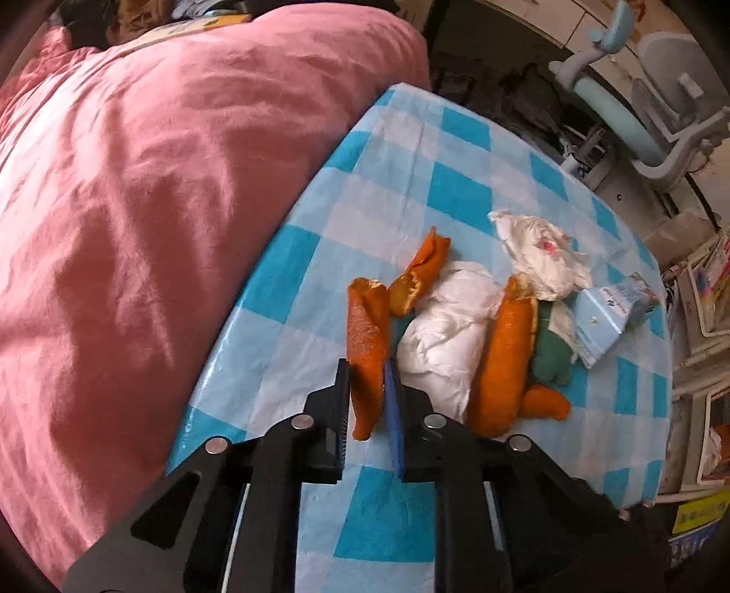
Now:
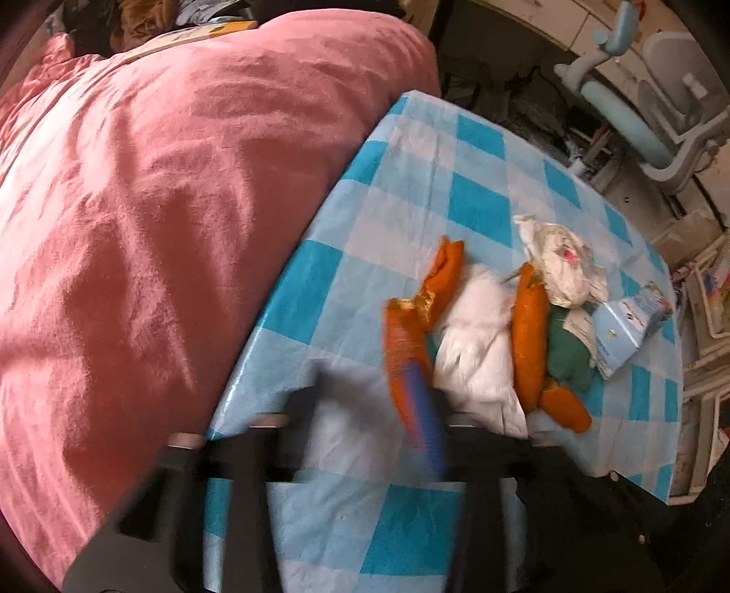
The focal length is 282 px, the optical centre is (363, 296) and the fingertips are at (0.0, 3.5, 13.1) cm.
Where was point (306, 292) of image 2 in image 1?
[284, 273]
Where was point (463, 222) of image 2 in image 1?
[444, 210]
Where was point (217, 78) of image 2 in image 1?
[206, 71]
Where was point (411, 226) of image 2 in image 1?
[390, 212]
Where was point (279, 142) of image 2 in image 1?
[264, 131]
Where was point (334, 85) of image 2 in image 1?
[320, 77]
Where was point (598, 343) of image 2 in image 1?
[579, 331]
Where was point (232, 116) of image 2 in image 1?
[218, 107]
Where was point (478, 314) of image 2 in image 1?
[455, 301]
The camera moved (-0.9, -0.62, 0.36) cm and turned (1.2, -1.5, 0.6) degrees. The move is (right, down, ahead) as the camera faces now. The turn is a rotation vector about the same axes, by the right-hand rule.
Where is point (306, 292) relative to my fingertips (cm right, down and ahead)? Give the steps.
Match in image 1: (284, 273)
Lens distortion: too large to triangulate
Estimated depth ≈ 13.9 cm
Right of the camera = (x - centre x) * depth / focal length = (306 - 363) * 13.9 / 282 = -2.8 cm
Down from the camera = (y - centre y) * depth / focal length = (292 - 296) * 13.9 / 282 = -0.2 cm
Offset = (right, down, depth) - fingertips = (-2.8, -0.2, 13.9) - (0.0, 3.5, 13.1) = (-2.8, -3.7, 0.8) cm
Is that point where the fingertips would close? no
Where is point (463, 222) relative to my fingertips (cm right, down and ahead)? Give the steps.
Match in image 1: (444, 210)
Lens distortion: too large to triangulate
Estimated depth ≈ 18.1 cm
Right of the camera ≈ 6.9 cm
Down from the camera ≈ -5.1 cm
Offset = (right, down, depth) - fingertips = (6.9, -5.1, 18.1) - (0.0, 3.5, 13.1) = (6.9, -8.6, 5.0) cm
Is that point where the fingertips would close? no
